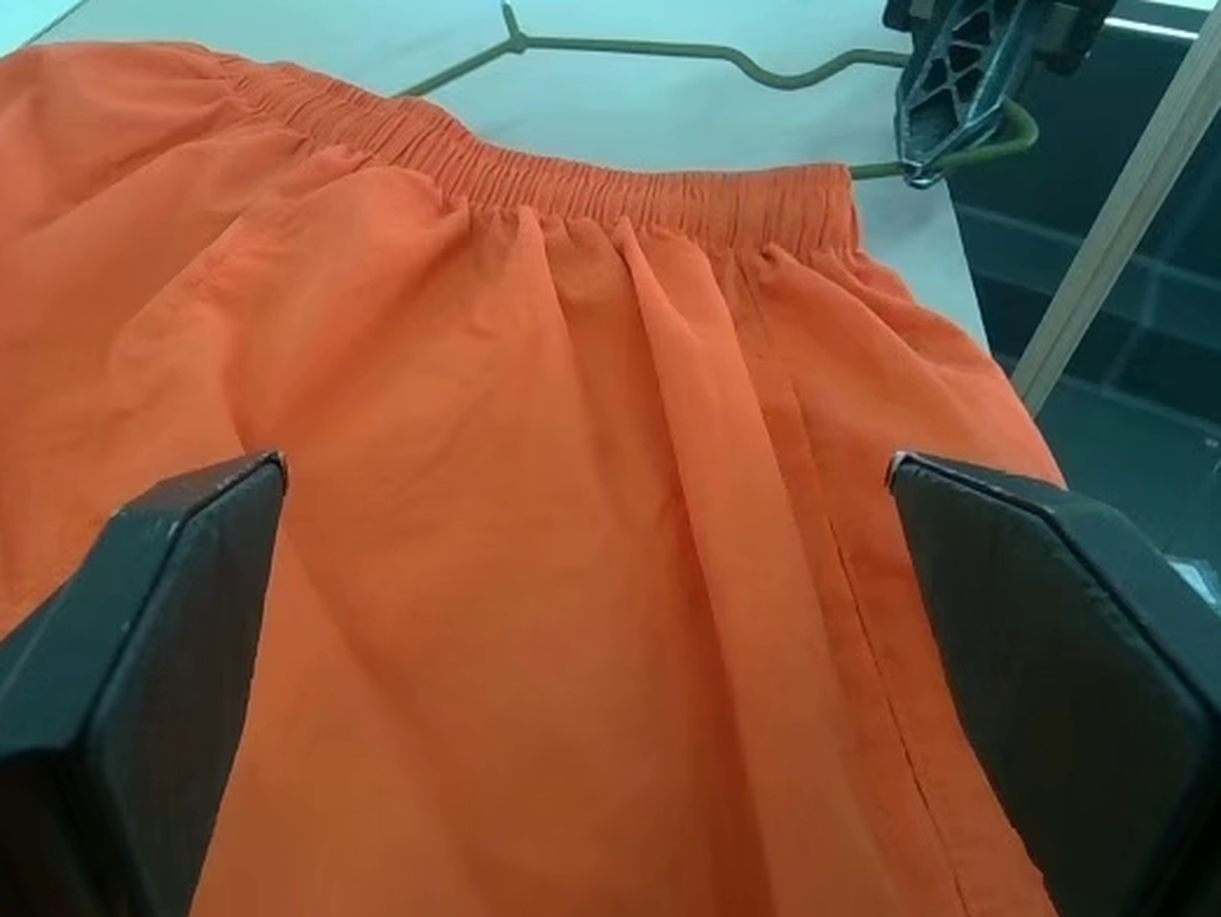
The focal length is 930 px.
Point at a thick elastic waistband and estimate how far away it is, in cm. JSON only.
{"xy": [798, 207], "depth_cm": 25.2}
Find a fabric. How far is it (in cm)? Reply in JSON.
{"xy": [602, 679], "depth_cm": 15.4}
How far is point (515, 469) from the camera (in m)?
0.19
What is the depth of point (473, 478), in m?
0.19
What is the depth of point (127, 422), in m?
0.19
